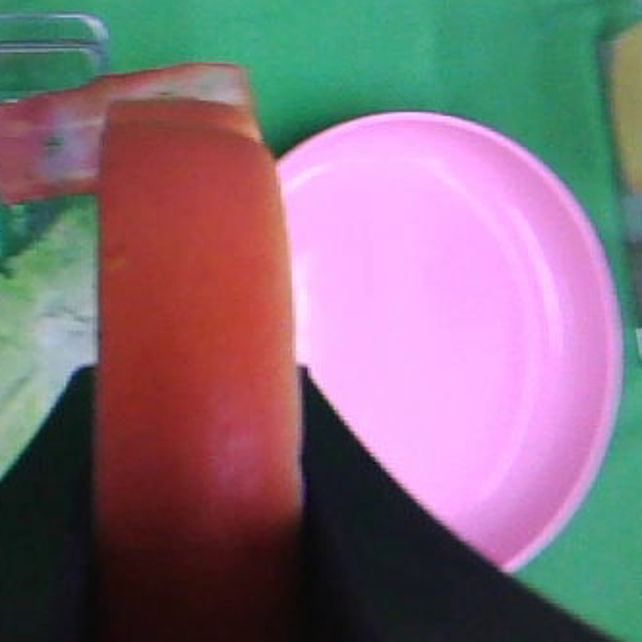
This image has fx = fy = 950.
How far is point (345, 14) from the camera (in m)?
0.459
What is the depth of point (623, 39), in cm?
49.1
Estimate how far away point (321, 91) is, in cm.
44.8
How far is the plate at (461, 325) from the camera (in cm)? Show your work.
Actual size ≈ 20.0 cm
Edges: (324, 132), (591, 481)
Size in the image = sqrt((591 - 324)^2 + (481 - 132)^2) = 439 px
Depth = focal length * actual size / size in the image = 950 * 20.0 / 439 = 43.3 cm
